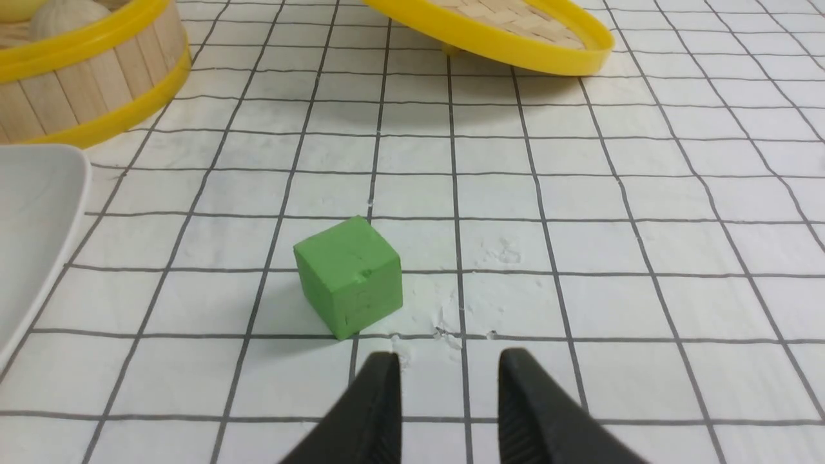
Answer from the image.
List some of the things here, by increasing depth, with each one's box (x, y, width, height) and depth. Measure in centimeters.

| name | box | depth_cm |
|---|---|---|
| green cube | [293, 217, 110, 123] | 24.2 |
| white bowl | [0, 145, 90, 224] | 31.5 |
| yellow wooden steamer basket | [0, 0, 191, 148] | 34.6 |
| yellow wooden steamer basket | [364, 0, 250, 76] | 45.7 |

